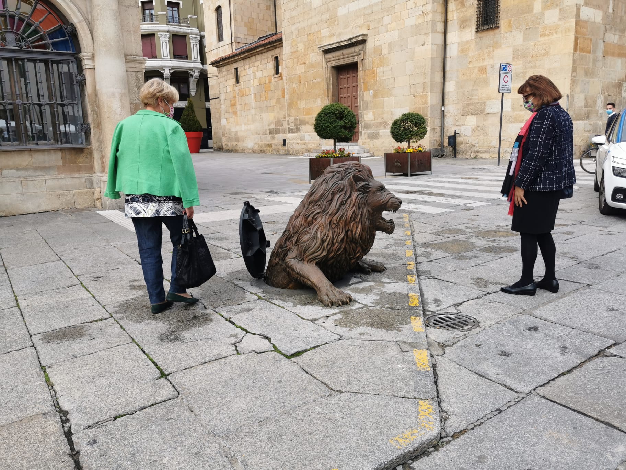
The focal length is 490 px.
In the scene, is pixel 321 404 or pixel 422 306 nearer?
pixel 321 404

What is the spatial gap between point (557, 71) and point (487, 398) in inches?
599

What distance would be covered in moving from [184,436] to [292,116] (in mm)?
23585

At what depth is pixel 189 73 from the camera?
43750 millimetres

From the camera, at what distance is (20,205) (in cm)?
887

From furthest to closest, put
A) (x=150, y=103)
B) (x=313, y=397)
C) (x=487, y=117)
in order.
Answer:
1. (x=487, y=117)
2. (x=150, y=103)
3. (x=313, y=397)

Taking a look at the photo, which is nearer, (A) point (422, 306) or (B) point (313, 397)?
(B) point (313, 397)

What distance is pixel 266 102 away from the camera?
27062mm

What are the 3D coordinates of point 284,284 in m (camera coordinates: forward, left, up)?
(4.18, 0.24, -0.42)

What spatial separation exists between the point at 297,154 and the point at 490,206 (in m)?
17.3

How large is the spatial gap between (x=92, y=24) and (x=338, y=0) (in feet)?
46.8

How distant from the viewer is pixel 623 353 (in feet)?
9.69

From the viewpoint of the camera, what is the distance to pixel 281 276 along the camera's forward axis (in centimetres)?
416

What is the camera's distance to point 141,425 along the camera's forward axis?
7.39 feet

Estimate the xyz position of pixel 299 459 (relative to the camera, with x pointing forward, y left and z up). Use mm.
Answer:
(1990, 56, -912)

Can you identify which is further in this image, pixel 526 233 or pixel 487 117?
pixel 487 117

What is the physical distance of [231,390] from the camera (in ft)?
8.37

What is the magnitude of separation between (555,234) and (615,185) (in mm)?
1517

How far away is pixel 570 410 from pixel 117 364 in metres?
2.45

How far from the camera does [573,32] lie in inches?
569

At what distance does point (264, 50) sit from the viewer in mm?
26281

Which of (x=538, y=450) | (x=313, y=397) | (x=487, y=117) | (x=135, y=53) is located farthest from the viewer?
(x=487, y=117)

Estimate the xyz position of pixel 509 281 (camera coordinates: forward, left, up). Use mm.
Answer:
(4426, -1777, -417)
